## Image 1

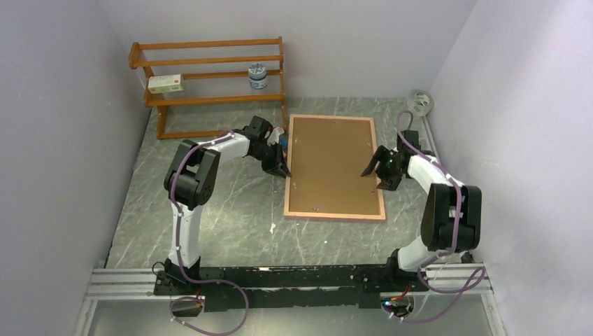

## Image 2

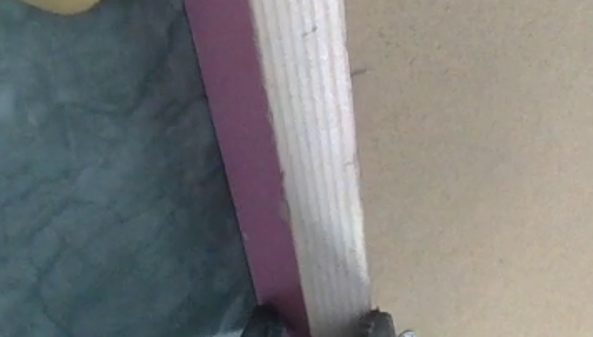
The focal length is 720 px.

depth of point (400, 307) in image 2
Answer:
17.7cm
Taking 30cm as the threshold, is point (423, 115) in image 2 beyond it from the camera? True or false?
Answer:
false
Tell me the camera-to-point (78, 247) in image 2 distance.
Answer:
11.9cm
